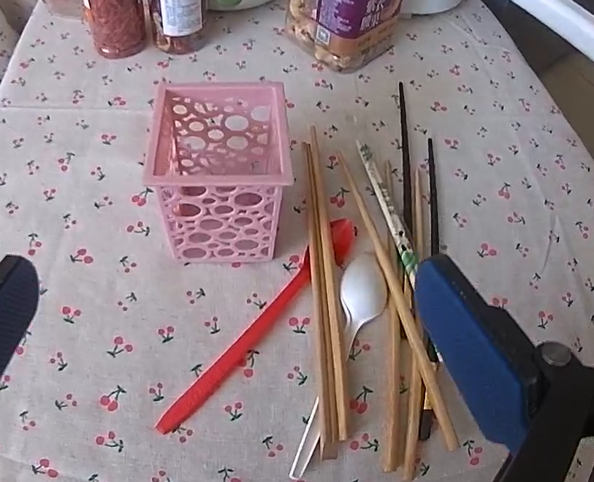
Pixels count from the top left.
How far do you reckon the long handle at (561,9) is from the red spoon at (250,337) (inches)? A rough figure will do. About 16 in.
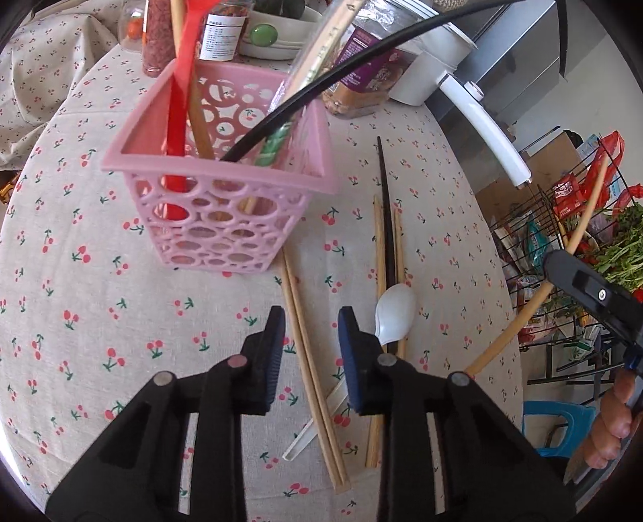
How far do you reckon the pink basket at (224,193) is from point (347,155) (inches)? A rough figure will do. About 7 in.
